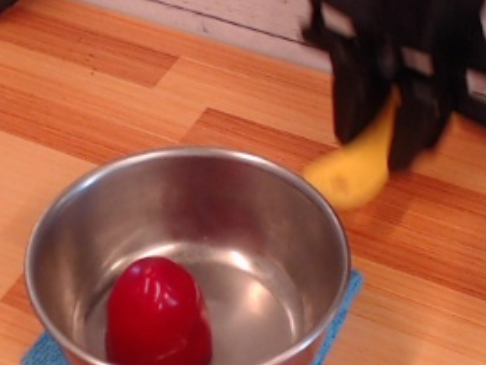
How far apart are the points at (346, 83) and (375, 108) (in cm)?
3.0
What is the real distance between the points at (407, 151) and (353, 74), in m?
0.04
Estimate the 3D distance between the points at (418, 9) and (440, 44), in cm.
2.0
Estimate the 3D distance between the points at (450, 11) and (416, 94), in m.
0.04
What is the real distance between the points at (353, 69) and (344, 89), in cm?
1.2
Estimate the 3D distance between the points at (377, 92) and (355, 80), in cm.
2.5
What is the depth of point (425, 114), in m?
0.45
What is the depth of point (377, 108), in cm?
49.5
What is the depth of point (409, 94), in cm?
44.8
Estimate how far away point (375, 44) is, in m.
0.47
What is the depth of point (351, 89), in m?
0.47
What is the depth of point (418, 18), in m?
0.43
